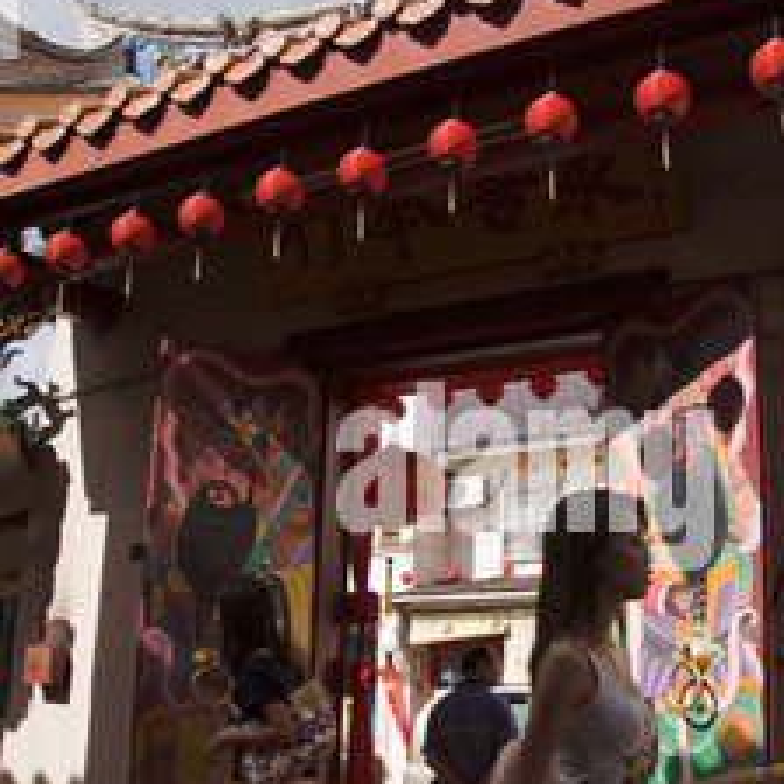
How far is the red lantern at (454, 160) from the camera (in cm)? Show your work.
Edges: (476, 132), (446, 211)
True size ≈ 32.1 cm
Apparent size = √((476 - 446)² + (211 - 132)²) = 85 px
Focal length ≈ 1050 px
Depth = focal length · true size / apparent size = 1050 · 32.1 / 85 = 396.5 cm
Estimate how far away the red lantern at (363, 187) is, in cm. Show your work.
Edges: (340, 158), (365, 239)
True size ≈ 33.9 cm
Apparent size = √((365 - 340)² + (239 - 158)²) = 85 px
Depth = focal length · true size / apparent size = 1050 · 33.9 / 85 = 418.8 cm
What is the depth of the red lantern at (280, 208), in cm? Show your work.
Edges: (258, 178), (280, 258)
True size ≈ 34.4 cm
Apparent size = √((280 - 258)² + (258 - 178)²) = 83 px
Depth = focal length · true size / apparent size = 1050 · 34.4 / 83 = 435.2 cm
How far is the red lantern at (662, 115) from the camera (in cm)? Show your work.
Edges: (689, 85), (661, 168)
True size ≈ 31.3 cm
Apparent size = √((689 - 661)² + (168 - 85)²) = 88 px
Depth = focal length · true size / apparent size = 1050 · 31.3 / 88 = 373.5 cm
